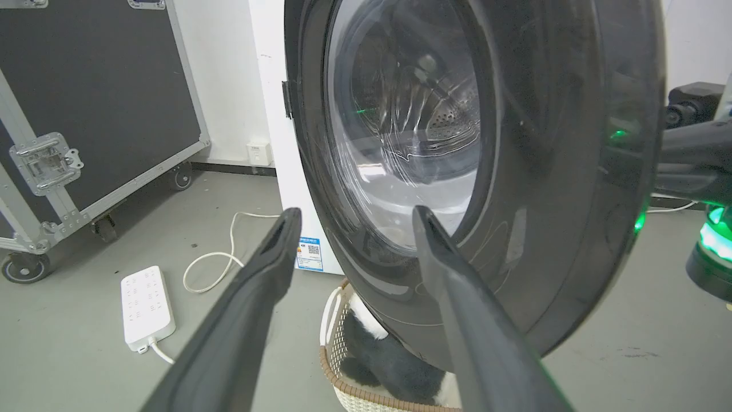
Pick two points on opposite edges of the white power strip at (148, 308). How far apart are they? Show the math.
True size ≈ 10.6 cm
Endpoints: (123, 315), (169, 304)
Size in the image = √((169 - 123)² + (315 - 304)²) = 47 px
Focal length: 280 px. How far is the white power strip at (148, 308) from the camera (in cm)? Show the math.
Depth = focal length · true size / size in the image = 280 · 10.6 / 47 = 63.1 cm
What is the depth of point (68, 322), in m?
0.651
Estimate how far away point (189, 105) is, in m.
1.128
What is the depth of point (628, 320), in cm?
61.4
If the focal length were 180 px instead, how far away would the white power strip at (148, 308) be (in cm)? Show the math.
Depth = focal length · true size / size in the image = 180 · 10.6 / 47 = 40.6 cm
